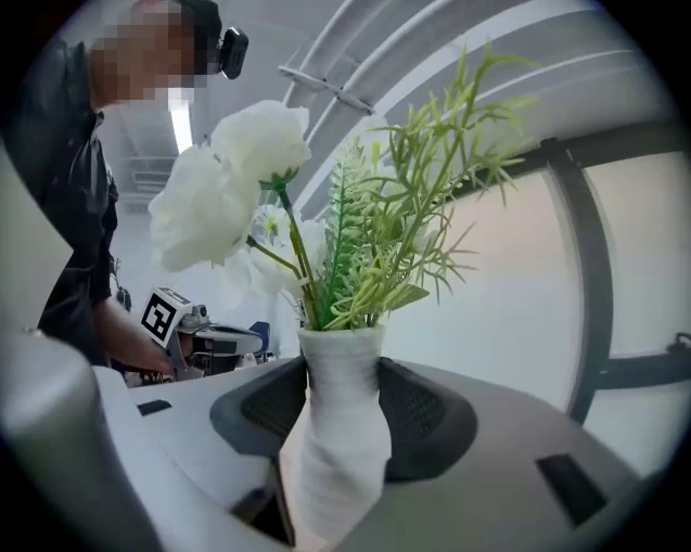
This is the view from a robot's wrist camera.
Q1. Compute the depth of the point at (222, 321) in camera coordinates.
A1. 2246 mm.

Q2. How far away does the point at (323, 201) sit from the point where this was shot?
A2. 1226 mm.

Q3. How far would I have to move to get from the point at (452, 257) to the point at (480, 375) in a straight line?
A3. 573 mm.

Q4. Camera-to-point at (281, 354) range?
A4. 2145 mm.

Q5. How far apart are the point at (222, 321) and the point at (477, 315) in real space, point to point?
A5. 3110 mm.

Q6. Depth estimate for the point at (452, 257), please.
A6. 730 mm.

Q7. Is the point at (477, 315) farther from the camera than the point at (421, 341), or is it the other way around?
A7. The point at (421, 341).

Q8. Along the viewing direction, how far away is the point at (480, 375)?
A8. 544 mm.

